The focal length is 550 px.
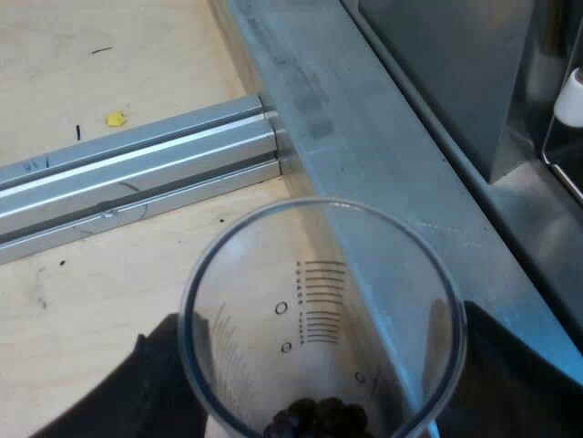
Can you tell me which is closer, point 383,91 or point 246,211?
point 383,91

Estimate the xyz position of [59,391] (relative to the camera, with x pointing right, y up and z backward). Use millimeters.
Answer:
(-93, -61, -216)

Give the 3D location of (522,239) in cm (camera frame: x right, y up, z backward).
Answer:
(7.3, -0.2, -18.2)

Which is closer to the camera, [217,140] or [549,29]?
[549,29]

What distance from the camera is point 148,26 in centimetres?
35.2

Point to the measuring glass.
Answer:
(314, 300)

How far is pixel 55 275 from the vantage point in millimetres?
248

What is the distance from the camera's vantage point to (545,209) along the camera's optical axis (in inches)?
7.31

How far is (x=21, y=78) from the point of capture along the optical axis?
330mm

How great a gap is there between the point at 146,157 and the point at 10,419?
0.12m

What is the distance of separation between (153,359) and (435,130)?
0.15 m

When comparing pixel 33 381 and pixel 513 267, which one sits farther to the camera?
pixel 33 381

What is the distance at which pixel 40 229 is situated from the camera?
0.25 m

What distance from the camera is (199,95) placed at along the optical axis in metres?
0.31

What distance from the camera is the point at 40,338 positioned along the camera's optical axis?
0.755 feet

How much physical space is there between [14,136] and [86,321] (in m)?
0.13

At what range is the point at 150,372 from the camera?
9.2 cm

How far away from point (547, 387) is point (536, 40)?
0.11 m
